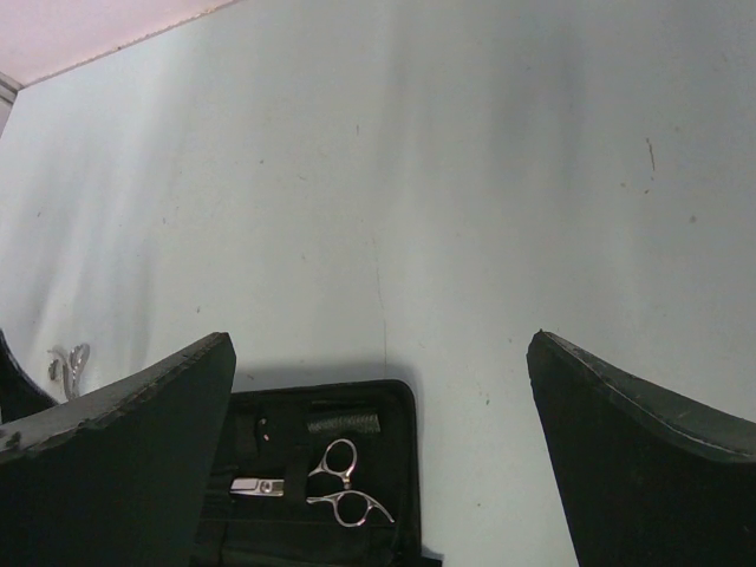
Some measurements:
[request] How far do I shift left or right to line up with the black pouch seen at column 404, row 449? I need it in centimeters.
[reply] Right: 1.5cm.
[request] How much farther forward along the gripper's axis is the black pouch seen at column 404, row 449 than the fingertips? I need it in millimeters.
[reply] ~44mm.
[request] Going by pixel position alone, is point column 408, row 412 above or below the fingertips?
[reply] Below.
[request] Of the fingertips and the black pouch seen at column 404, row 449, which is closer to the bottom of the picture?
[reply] The black pouch seen at column 404, row 449.
